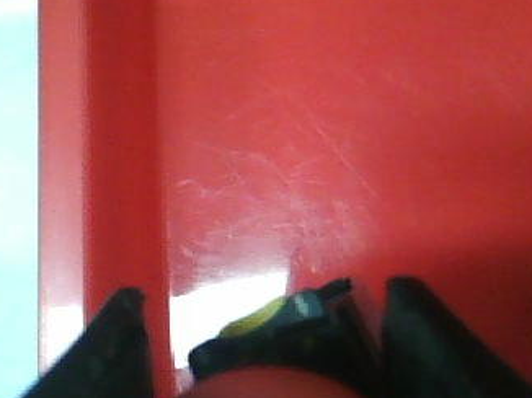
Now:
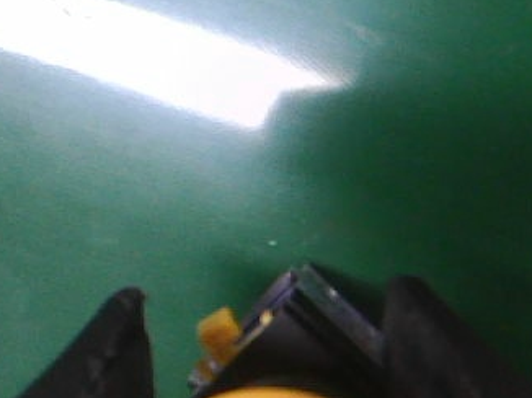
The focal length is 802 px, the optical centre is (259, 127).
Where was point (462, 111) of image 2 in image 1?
out of view
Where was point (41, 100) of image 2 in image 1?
out of view
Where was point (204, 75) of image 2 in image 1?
out of view
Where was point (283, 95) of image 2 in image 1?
out of view
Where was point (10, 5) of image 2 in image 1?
out of view
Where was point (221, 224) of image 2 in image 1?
out of view
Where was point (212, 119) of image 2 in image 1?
out of view
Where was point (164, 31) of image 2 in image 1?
out of view
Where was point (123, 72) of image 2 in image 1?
out of view
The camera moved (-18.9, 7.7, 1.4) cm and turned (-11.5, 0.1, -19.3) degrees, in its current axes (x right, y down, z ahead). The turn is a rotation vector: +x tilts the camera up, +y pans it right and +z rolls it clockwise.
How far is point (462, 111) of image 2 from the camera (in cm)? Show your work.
Same point in image 1: out of view, so can't triangulate
Depth: about 15.6 cm
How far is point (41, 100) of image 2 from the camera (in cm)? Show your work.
Same point in image 1: out of view, so can't triangulate
Depth: about 16.6 cm
